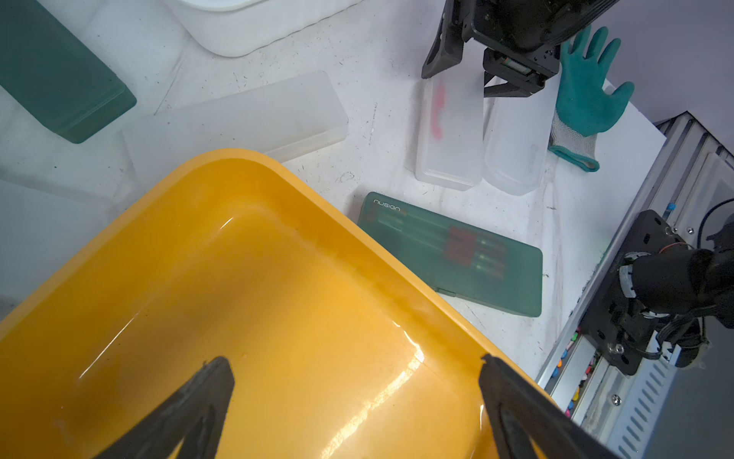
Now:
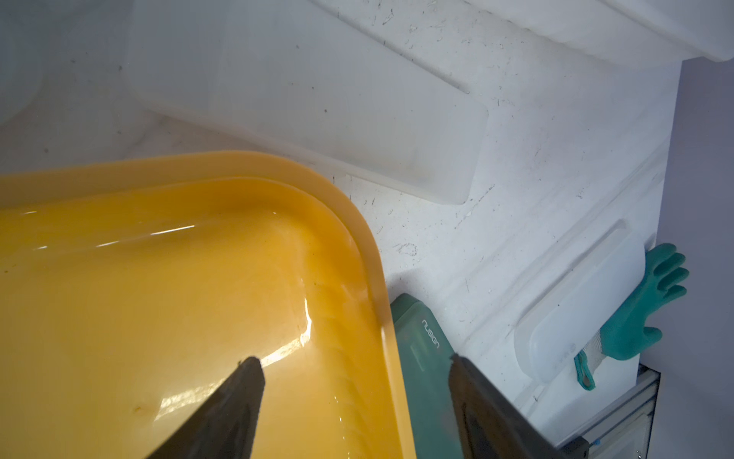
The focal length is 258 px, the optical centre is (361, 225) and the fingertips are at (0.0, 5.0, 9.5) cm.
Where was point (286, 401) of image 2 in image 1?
[338, 305]
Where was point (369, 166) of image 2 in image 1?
[278, 146]
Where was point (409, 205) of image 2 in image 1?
[327, 154]
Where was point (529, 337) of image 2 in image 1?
[488, 168]
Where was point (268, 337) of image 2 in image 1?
[288, 267]
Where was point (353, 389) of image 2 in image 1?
[364, 274]
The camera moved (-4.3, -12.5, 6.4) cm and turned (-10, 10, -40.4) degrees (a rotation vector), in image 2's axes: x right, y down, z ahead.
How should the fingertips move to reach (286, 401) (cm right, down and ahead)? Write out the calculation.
Same point in image 1: (338, 305)
Lens distortion: small
Without the rotation = (338, 305) rotated by (10, -10, 40.4) degrees = (264, 214)
Shift in y = 214 − 401 = -187 px
Pixels from centre = 214 − 225 = -11 px
Depth = (focal length × move down − pixels from centre × move ahead) / shift = (258 × (-12.5) − (-11) × 6.4) / (-187) = (-3225 − (-70.4)) / (-187) = -3154.6 / (-187) = 16.9 cm
Right of the camera ≈ -4.9 cm
Down from the camera ≈ 10.8 cm
Offset = (right, down, depth) − fingertips = (-4.9, 10.8, 16.9) − (0.0, 5.0, 9.5) = (-4.9, 5.8, 7.4) cm
Is that point where the fingertips would close? no
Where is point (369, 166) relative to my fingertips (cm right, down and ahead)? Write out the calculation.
Same point in image 1: (278, 146)
Lens distortion: small
Without the rotation = (278, 146) rotated by (10, -10, 40.4) degrees = (320, 33)
Shift in y = 33 − 166 = -133 px
Pixels from centre = 33 − 225 = -192 px
Depth = (focal length × move down − pixels from centre × move ahead) / shift = (258 × (-12.5) − (-192) × 6.4) / (-133) = (-3225 − (-1228.8)) / (-133) = -1996.2 / (-133) = 15.0 cm
Right of the camera ≈ 0.5 cm
Down from the camera ≈ -3.2 cm
Offset = (right, down, depth) − fingertips = (0.5, -3.2, 15.0) − (0.0, 5.0, 9.5) = (0.5, -8.2, 5.5) cm
Is that point where the fingertips would close? no
